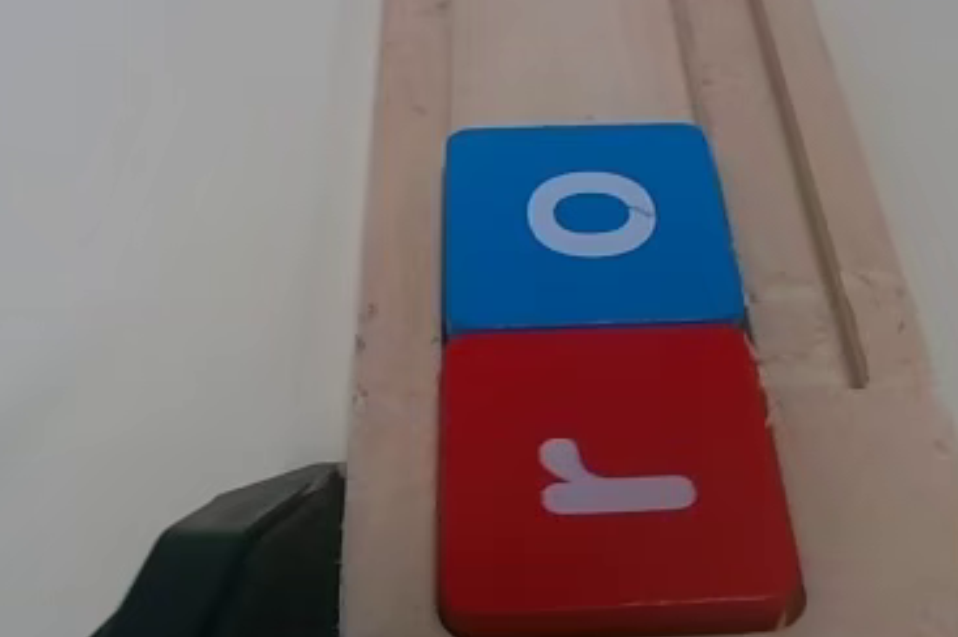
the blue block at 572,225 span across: 3.0 cm
